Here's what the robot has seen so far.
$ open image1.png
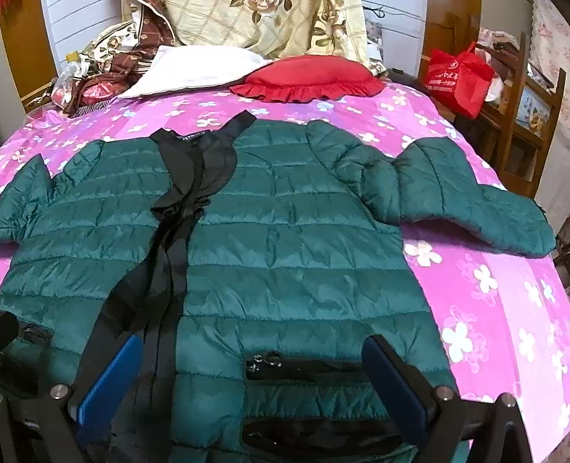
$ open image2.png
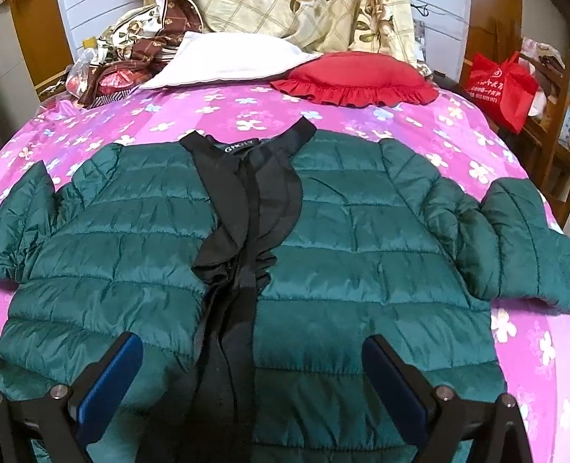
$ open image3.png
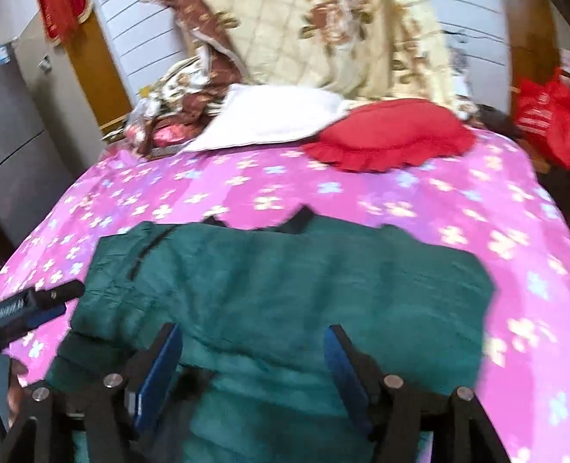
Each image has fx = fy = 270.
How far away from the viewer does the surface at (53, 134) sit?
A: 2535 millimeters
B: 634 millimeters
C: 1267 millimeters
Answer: C: 1267 millimeters
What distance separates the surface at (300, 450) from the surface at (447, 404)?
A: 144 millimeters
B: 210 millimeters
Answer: A: 144 millimeters
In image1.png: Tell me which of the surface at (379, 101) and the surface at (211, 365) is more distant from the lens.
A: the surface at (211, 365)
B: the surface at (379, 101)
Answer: B: the surface at (379, 101)
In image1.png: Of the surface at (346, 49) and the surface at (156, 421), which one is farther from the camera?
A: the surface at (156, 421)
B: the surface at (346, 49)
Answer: B: the surface at (346, 49)
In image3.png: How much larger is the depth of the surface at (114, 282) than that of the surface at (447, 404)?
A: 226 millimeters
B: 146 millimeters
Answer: A: 226 millimeters
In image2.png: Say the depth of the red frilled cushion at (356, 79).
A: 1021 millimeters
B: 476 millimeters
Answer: B: 476 millimeters
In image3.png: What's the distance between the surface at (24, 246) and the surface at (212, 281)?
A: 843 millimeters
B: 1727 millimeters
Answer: A: 843 millimeters
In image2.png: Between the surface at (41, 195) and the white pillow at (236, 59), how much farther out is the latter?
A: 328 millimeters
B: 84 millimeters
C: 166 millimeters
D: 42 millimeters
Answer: A: 328 millimeters
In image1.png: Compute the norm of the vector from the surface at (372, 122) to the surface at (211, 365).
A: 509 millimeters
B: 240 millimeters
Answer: A: 509 millimeters
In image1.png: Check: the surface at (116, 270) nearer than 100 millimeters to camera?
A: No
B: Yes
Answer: A: No
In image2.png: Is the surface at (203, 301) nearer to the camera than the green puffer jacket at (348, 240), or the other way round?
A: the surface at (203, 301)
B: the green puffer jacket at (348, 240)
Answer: A: the surface at (203, 301)
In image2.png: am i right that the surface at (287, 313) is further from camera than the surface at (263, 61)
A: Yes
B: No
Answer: B: No
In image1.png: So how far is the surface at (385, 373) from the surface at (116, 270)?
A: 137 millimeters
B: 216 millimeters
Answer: B: 216 millimeters
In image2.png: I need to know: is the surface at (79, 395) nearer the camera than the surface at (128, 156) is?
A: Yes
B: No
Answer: A: Yes
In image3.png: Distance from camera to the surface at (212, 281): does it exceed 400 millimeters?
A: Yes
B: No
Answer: B: No
